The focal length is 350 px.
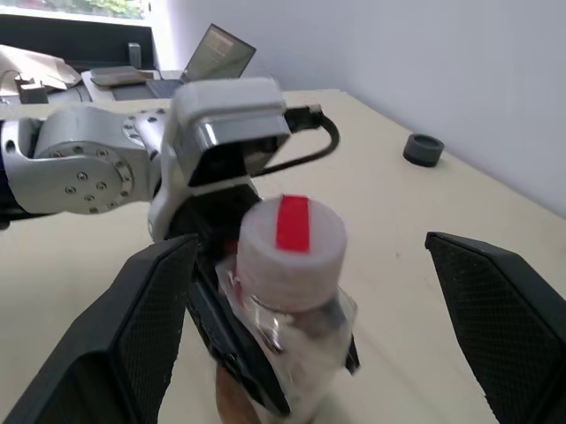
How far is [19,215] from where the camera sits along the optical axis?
22.5 cm

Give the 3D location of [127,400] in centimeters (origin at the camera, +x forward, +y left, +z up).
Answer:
(6.1, 2.6, -3.4)

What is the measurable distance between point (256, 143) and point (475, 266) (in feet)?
0.309

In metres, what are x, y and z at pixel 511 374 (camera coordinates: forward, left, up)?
(0.068, -0.047, -0.032)

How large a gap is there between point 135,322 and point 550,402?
0.248ft

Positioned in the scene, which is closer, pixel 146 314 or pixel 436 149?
pixel 146 314

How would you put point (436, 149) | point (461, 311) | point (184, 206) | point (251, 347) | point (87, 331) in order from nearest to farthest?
point (87, 331) → point (461, 311) → point (251, 347) → point (184, 206) → point (436, 149)

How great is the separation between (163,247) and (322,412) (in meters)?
0.224

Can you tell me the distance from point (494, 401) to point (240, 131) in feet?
0.376

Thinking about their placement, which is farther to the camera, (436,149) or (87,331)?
(436,149)

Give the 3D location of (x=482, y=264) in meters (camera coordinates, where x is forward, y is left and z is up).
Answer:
(0.078, -0.047, -0.012)

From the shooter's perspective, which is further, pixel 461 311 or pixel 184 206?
pixel 184 206

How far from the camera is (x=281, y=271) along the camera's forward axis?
0.117 metres

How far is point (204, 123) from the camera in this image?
5.29 inches

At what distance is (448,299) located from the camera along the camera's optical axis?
0.093 metres

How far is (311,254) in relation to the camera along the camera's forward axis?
11.9cm

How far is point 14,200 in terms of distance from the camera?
0.210 metres

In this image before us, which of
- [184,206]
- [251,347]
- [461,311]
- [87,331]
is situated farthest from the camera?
[184,206]

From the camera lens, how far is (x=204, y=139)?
0.133 metres

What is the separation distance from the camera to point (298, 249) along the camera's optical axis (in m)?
0.120

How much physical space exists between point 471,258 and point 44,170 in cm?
21.7

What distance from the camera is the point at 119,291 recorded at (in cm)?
6.9

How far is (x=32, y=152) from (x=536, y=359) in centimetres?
25.1
